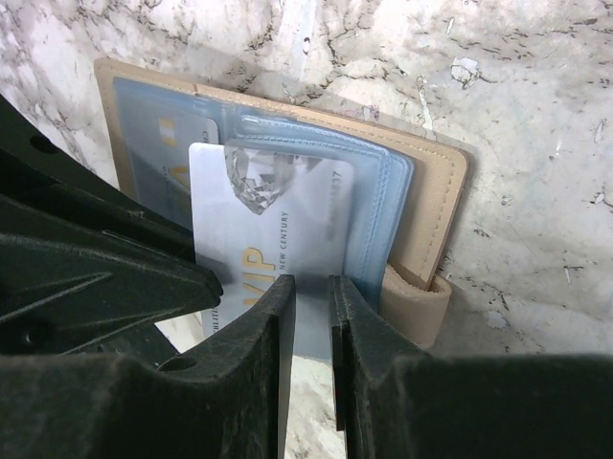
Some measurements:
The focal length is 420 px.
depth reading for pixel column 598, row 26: 9.0 cm
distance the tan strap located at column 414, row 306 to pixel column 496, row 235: 3.4 cm
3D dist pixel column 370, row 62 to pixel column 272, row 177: 4.9 cm
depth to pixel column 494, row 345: 12.4 cm
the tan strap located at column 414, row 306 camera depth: 13.2 cm
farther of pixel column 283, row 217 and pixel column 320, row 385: pixel column 320, row 385
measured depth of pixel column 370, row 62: 13.3 cm
